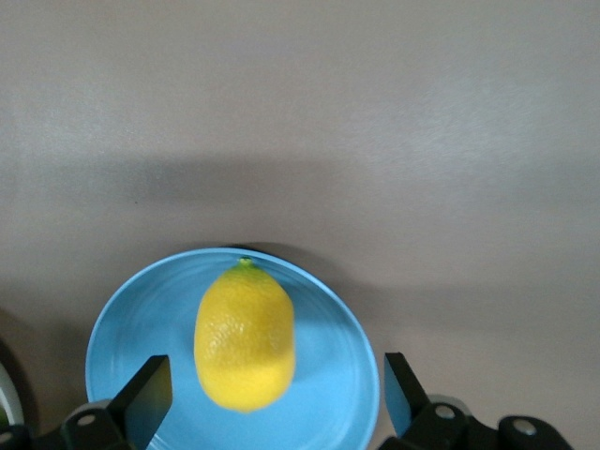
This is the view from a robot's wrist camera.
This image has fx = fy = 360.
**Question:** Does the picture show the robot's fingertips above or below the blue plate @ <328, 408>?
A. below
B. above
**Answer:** B. above

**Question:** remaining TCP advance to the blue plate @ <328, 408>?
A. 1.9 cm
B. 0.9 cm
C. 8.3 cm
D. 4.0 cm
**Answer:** C. 8.3 cm

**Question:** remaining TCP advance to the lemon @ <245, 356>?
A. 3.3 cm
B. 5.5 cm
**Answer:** A. 3.3 cm

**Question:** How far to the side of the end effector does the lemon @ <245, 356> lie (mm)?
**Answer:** Left by 20 mm

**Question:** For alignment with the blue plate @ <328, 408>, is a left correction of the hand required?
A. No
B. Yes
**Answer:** A. No

